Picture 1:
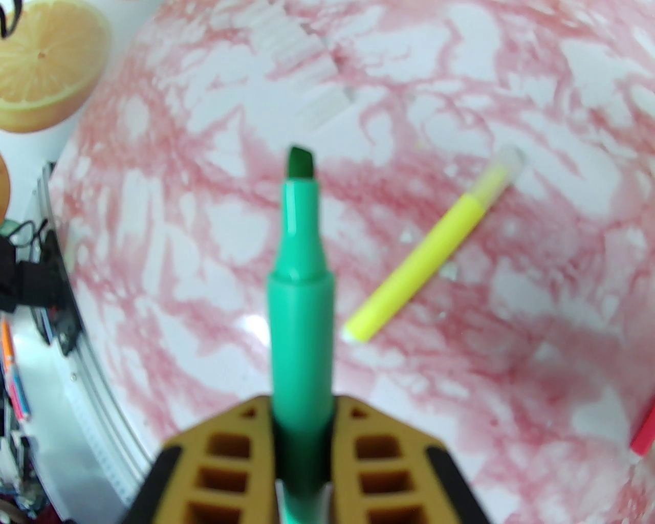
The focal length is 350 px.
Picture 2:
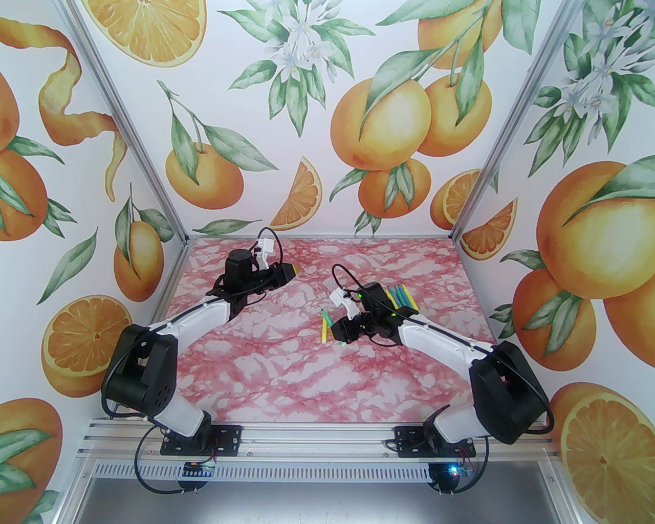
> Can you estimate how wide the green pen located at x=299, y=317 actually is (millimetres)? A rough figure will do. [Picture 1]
13 mm
